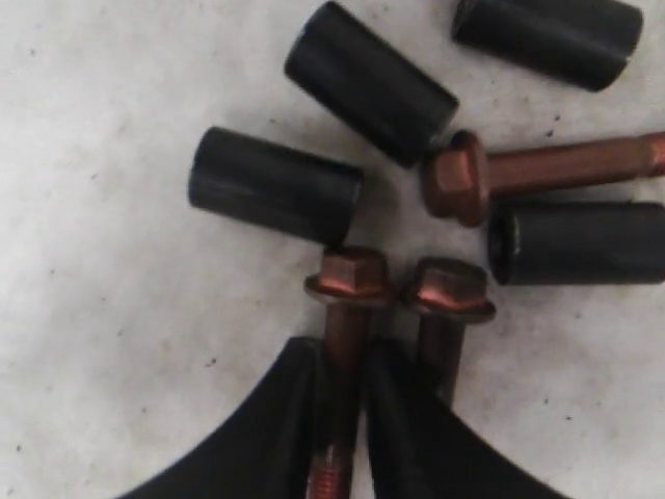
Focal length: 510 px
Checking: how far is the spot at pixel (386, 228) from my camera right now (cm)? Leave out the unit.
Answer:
11.7
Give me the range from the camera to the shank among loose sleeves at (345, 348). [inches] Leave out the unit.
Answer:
4.1
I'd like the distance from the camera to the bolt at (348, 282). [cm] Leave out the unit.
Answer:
10.1
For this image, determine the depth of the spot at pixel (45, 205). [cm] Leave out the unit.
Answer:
11.4
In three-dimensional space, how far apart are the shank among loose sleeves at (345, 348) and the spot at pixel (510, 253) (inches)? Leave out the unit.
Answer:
1.5
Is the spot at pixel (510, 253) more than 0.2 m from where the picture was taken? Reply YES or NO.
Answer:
NO.
